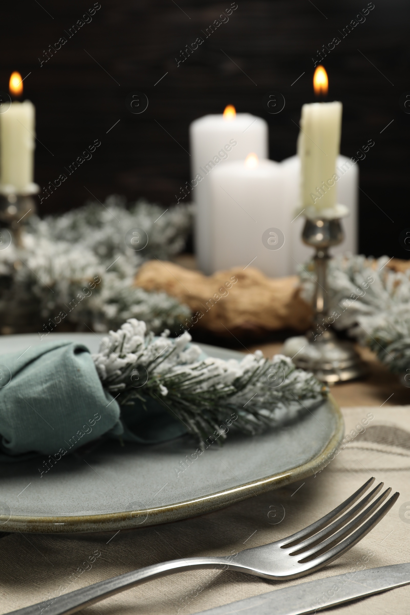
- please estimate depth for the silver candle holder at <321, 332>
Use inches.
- 23.7 in.
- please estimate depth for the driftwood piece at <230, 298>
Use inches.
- 25.5 in.
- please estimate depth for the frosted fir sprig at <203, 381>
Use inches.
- 18.8 in.
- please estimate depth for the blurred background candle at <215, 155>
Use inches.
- 30.3 in.
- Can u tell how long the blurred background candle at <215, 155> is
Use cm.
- 13.7 cm or so.
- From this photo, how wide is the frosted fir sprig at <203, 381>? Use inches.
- 1.6 in, roughly.
